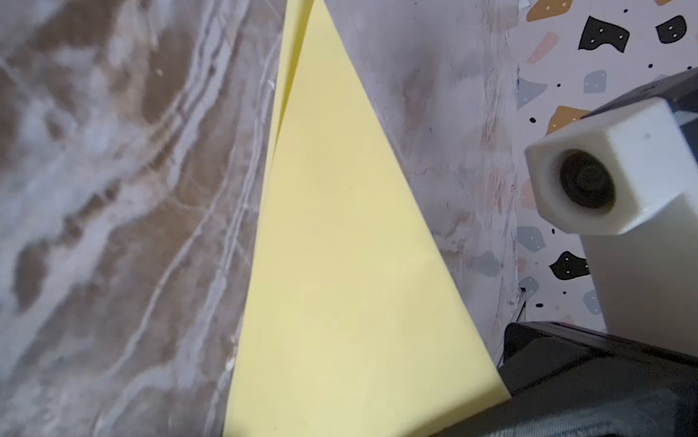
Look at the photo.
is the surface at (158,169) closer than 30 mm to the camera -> No
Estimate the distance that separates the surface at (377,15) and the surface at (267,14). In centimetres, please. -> 7.2 cm
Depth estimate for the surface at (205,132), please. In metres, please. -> 0.069 m
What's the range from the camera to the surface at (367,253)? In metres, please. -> 0.120 m
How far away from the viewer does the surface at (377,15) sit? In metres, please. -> 0.150 m
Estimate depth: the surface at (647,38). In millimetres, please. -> 565 mm
